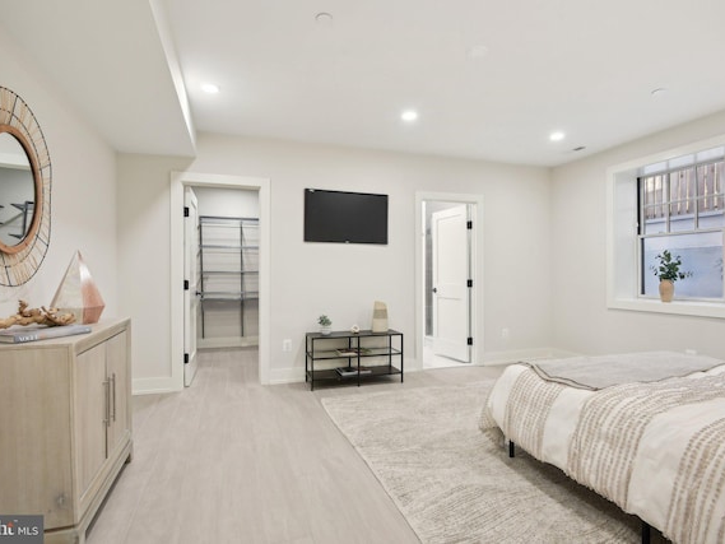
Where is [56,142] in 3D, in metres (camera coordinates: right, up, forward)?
(-1.88, 0.80, 2.41)

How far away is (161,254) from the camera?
3.78 m

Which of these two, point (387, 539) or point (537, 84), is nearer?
point (387, 539)

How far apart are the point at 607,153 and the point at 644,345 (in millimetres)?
2140

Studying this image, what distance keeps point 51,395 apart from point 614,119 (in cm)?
446

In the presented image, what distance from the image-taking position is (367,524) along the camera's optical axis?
179 cm

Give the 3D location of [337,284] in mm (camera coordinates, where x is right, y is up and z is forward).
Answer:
(-275, -137, 4243)

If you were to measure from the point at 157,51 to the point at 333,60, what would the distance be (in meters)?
1.09

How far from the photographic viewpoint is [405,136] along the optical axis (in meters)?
4.01

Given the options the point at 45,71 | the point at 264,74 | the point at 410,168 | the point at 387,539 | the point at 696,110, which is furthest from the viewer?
the point at 410,168

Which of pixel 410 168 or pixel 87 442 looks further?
pixel 410 168

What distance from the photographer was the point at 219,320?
6051mm

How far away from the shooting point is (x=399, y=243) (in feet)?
14.7

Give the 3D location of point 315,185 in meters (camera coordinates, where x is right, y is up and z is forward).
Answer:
(-0.50, 0.92, 4.18)

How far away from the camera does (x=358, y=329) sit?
418cm

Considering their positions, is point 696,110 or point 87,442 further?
point 696,110

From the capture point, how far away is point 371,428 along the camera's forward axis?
284 cm

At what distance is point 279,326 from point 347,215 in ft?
4.52

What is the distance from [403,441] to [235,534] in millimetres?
1227

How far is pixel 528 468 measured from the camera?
2.24 meters

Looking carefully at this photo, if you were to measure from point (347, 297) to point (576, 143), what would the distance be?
2.97 meters

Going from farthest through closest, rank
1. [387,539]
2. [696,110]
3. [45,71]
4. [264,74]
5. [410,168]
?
[410,168] > [696,110] > [264,74] > [45,71] > [387,539]

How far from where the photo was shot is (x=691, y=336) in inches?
143
